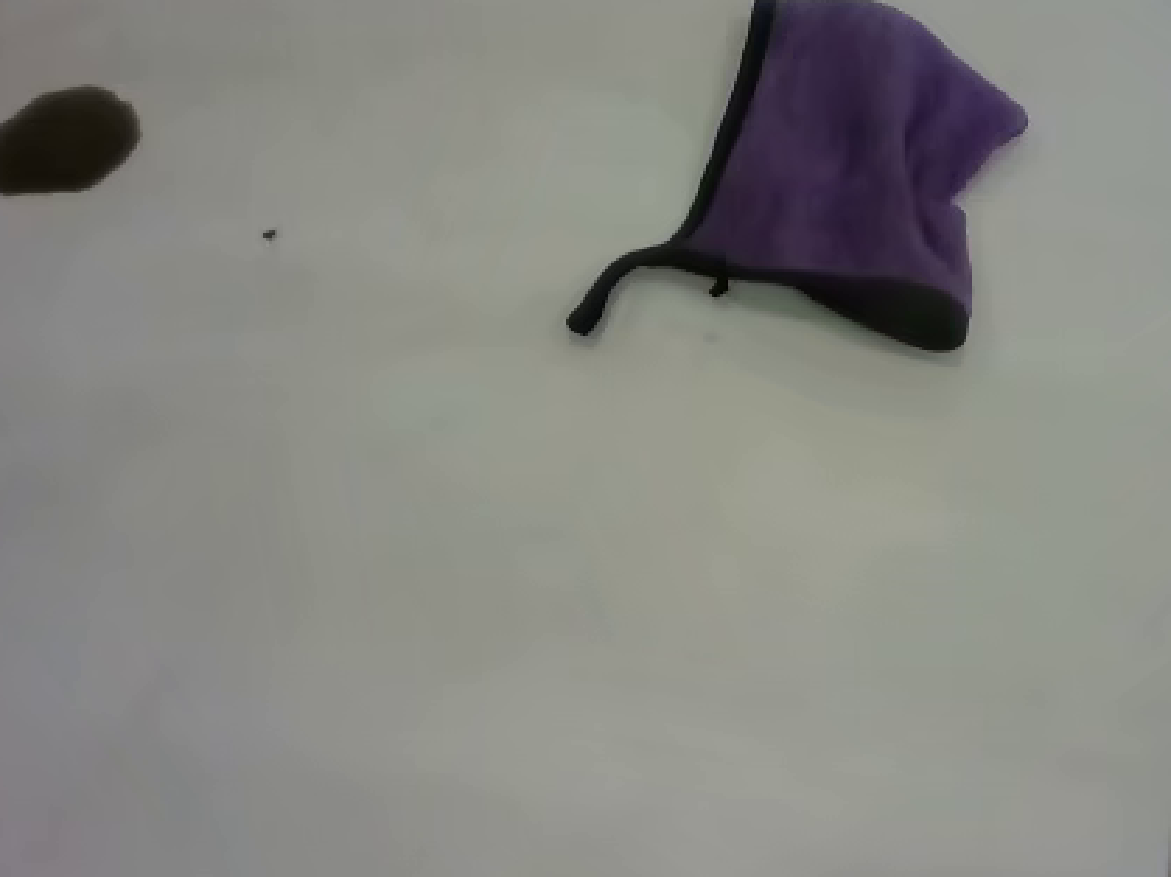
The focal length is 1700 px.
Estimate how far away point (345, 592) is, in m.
0.51
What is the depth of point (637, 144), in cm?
59.3
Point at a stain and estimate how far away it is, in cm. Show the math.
Location: (54, 141)
Endpoints: (1, 192), (119, 98)
Size in pixels = √((119 - 1)² + (192 - 98)²) = 151 px
Actual size ≈ 5.1 cm
Distance from the camera = focal length · actual size / size in pixels = 1700 · 5.1 / 151 = 57.4 cm
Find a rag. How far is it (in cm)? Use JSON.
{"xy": [850, 166], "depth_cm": 57.1}
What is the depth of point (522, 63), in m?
0.61
